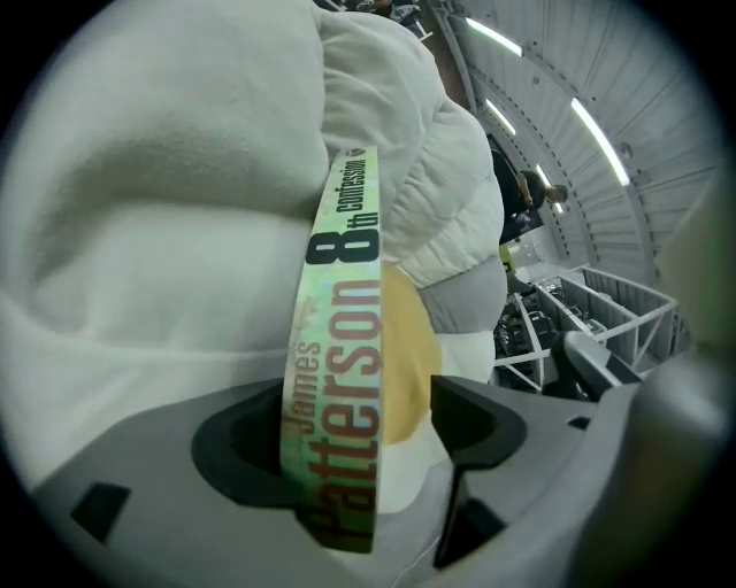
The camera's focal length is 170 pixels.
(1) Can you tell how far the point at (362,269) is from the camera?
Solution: About 7.6 centimetres.
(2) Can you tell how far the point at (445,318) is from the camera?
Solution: About 53.7 centimetres.
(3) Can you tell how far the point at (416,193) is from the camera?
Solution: About 30.4 centimetres.
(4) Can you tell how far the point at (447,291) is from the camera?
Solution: About 53.4 centimetres.
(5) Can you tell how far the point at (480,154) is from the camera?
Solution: About 29.4 centimetres.
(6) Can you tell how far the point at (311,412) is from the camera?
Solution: About 5.2 centimetres.
